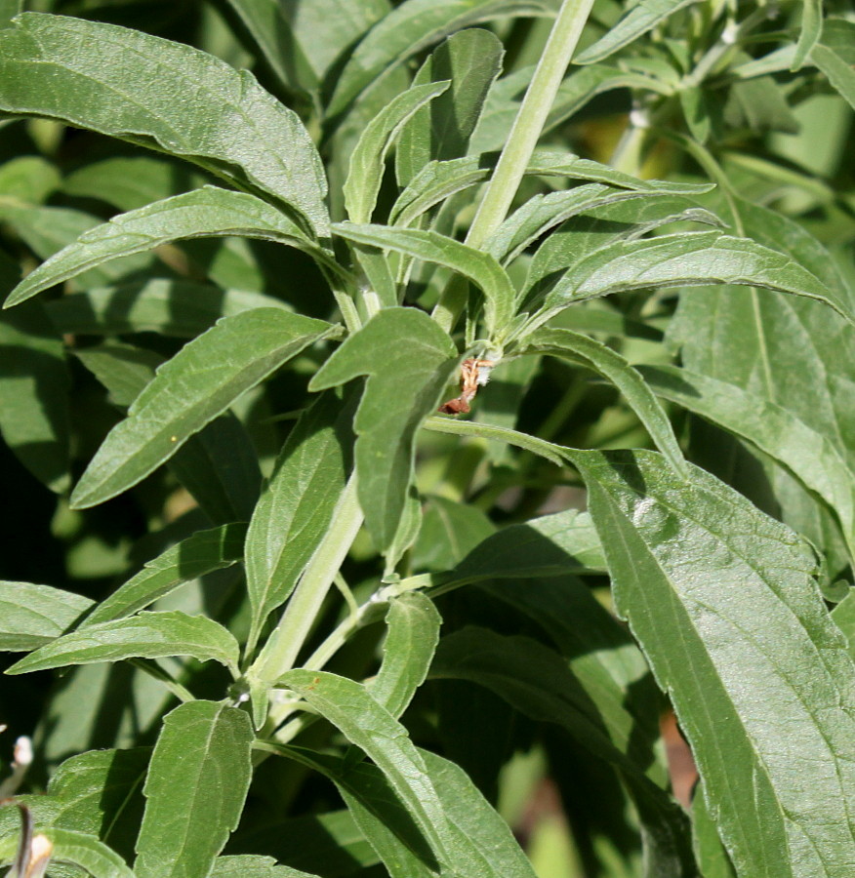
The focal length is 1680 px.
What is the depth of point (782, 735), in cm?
35.7
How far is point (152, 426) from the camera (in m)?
0.320
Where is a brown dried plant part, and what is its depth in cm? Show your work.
Location: (468, 385)
Endpoints: (449, 414), (485, 360)
Size in pixels = √((485 - 449)² + (414 - 360)²) = 65 px
Real size ≈ 1.3 cm
Distance from the camera = focal length · real size / size in pixels = 1680 · 1.3 / 65 = 33.6 cm
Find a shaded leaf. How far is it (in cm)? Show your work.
Location: (194, 394)
Endpoints: (71, 498), (296, 314)
Size in pixels = √((296 - 71)² + (498 - 314)²) = 291 px
Real size ≈ 5.6 cm
Distance from the camera = focal length · real size / size in pixels = 1680 · 5.6 / 291 = 32.3 cm
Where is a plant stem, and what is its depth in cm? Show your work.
Location: (310, 590)
Endpoints: (265, 680), (355, 475)
Size in pixels = √((355 - 265)² + (680 - 475)²) = 224 px
Real size ≈ 4.9 cm
Distance from the camera = focal length · real size / size in pixels = 1680 · 4.9 / 224 = 36.8 cm
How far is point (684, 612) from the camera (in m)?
0.359
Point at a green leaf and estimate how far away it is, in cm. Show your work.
Location: (164, 231)
Endpoints: (9, 296), (278, 211)
Size in pixels = √((278 - 9)² + (296 - 211)²) = 282 px
Real size ≈ 5.6 cm
Distance from the camera = focal length · real size / size in pixels = 1680 · 5.6 / 282 = 33.4 cm
